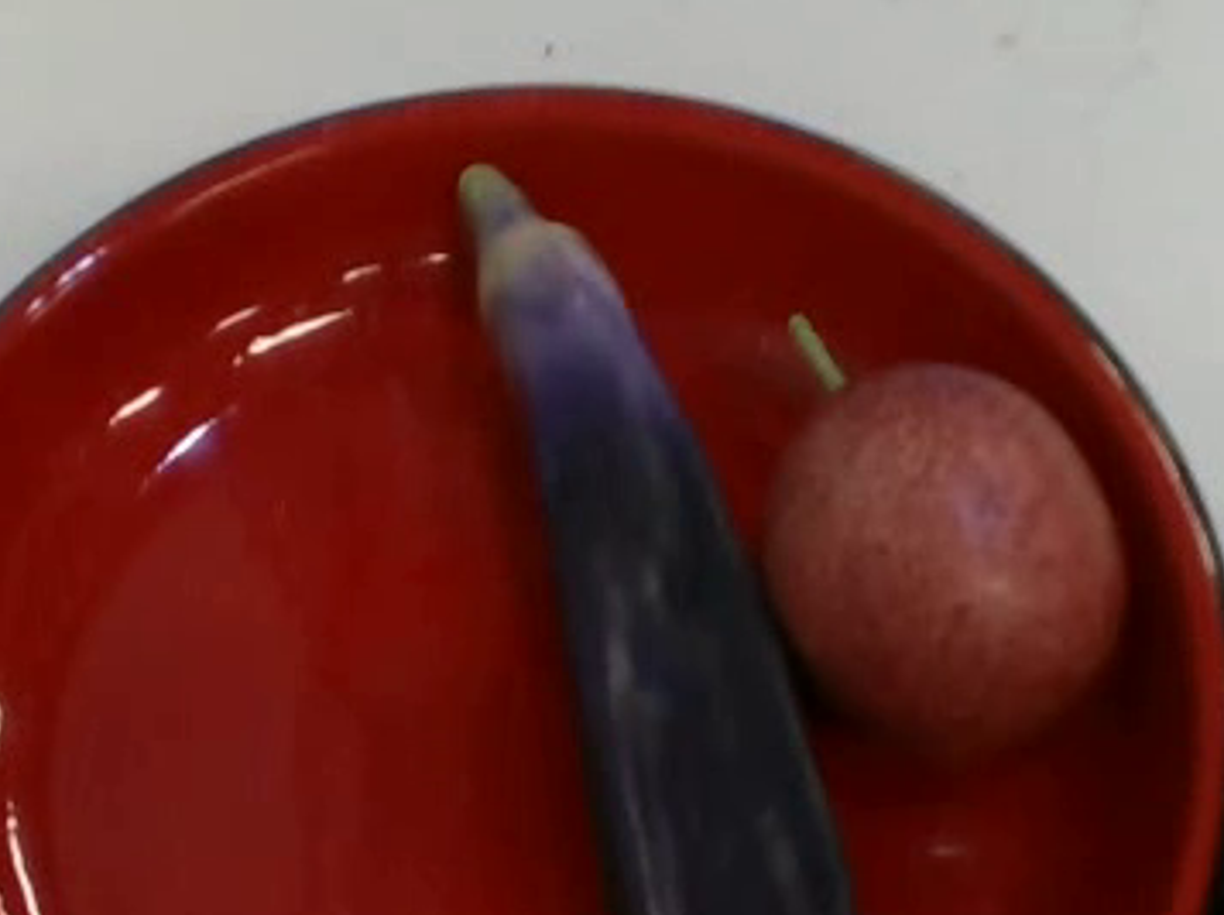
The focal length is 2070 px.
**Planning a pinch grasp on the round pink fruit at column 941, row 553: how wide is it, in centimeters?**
5.5 cm

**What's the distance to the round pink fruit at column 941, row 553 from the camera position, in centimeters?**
32.3 cm

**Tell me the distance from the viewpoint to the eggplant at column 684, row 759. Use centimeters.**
33.4 cm

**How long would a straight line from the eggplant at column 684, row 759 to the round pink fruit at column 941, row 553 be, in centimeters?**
5.2 cm

